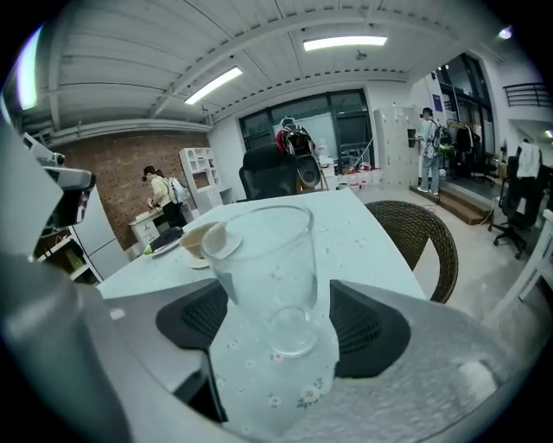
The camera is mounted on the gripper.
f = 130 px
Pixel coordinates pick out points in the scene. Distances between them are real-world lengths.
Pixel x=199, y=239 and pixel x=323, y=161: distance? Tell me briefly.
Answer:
Straight-line distance, pixel x=199, y=239 to pixel x=323, y=161: 301.2 cm.
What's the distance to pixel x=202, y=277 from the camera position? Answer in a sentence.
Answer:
Relative to the camera, pixel x=202, y=277 sits at a depth of 21.1 cm.
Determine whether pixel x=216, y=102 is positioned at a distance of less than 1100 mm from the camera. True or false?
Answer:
false
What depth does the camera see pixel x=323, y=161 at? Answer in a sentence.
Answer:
In this image, the depth of pixel x=323, y=161 is roughly 271.2 cm.
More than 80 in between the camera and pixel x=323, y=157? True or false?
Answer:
true
